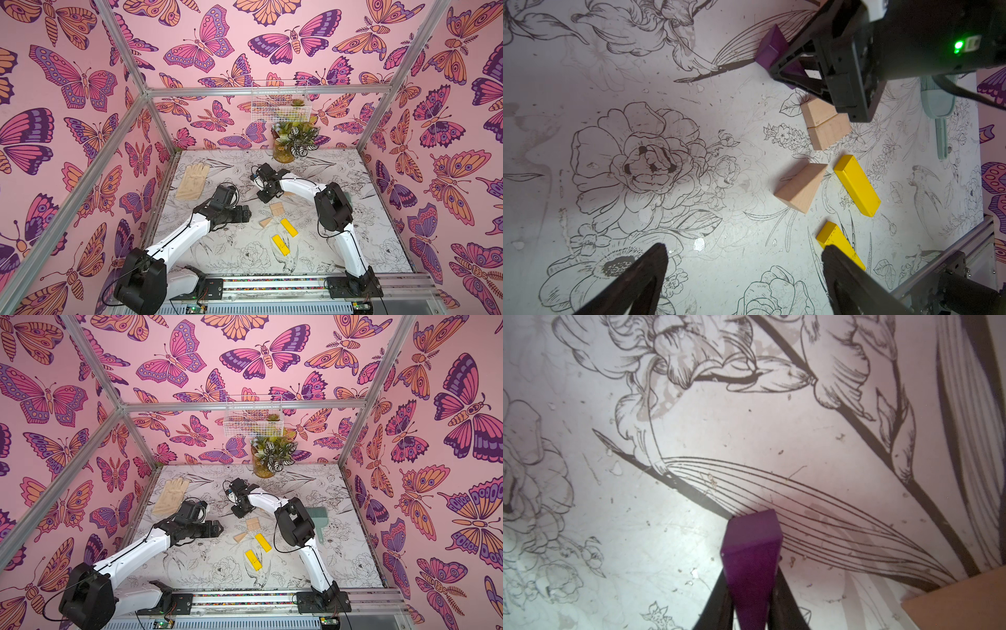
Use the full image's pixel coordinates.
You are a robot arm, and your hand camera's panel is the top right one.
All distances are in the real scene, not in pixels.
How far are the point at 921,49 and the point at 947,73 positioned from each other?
0.87 inches

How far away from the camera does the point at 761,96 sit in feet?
0.663

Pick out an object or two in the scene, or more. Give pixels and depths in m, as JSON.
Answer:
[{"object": "beige square", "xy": [825, 125], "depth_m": 0.222}, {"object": "beige wedge", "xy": [801, 186], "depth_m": 0.193}]

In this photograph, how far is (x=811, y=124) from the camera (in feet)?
0.718

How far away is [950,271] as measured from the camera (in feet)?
1.158

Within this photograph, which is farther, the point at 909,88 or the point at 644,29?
the point at 909,88

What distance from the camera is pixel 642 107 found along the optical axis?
0.509 feet

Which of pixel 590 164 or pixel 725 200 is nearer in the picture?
pixel 590 164

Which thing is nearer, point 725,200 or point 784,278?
point 725,200

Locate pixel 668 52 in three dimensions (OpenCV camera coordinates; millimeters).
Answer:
(-72, -88, 163)

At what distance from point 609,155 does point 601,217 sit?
48 mm

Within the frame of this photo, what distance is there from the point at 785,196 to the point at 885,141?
22.7cm

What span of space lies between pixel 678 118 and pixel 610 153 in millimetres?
61

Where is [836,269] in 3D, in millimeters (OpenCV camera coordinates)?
(42, 50, 82)

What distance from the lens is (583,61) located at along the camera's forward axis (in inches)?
5.48

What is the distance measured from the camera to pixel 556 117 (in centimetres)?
13.3

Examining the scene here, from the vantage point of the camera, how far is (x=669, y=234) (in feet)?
0.538

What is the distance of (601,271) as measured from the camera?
0.144 m
